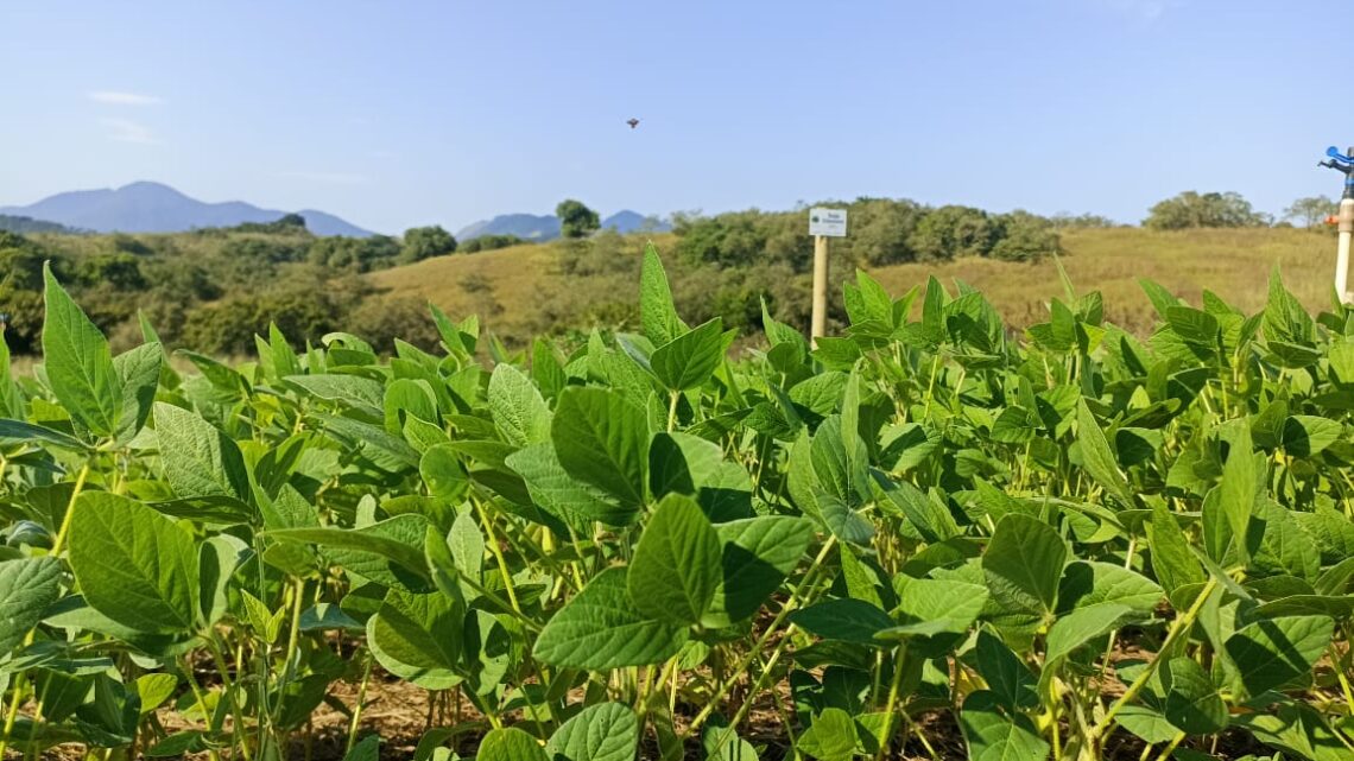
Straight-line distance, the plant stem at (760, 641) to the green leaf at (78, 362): 0.468 m.
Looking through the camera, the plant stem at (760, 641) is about 0.763 m away.
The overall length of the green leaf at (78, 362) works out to 0.116 m.
